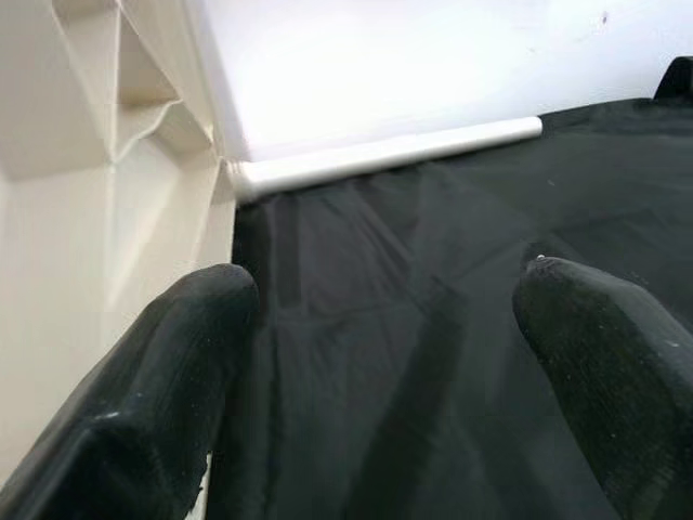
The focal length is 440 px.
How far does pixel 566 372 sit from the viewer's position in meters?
0.080

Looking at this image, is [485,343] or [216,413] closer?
[216,413]

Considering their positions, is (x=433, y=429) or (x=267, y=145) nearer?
(x=433, y=429)

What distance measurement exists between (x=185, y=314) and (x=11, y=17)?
11.6 cm

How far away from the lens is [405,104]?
55.7 cm

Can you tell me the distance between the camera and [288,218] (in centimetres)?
43.3

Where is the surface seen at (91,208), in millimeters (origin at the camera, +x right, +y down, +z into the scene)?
(-88, -16, 148)

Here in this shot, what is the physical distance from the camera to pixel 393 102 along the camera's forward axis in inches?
21.85

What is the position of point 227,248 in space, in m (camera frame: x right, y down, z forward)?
(-0.099, -0.006, 0.355)

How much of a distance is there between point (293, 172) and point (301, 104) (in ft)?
0.385

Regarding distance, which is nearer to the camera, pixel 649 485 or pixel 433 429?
pixel 649 485

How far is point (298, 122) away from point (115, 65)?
1.245 ft

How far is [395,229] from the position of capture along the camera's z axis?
0.378 m

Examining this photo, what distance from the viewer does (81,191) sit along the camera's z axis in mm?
150

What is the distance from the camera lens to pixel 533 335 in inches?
3.67

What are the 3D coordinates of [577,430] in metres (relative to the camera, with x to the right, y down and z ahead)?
(0.040, 0.031, 0.077)

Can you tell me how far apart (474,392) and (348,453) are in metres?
0.067

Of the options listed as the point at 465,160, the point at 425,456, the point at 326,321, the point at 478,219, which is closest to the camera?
the point at 425,456

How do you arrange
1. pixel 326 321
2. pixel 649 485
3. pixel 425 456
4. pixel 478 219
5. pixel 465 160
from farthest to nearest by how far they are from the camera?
1. pixel 465 160
2. pixel 478 219
3. pixel 326 321
4. pixel 425 456
5. pixel 649 485

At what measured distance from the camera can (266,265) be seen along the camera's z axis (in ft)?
1.170

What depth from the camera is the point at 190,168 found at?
1.200 feet

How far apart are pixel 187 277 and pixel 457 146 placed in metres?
0.458

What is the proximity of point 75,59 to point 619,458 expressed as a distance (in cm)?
17.7
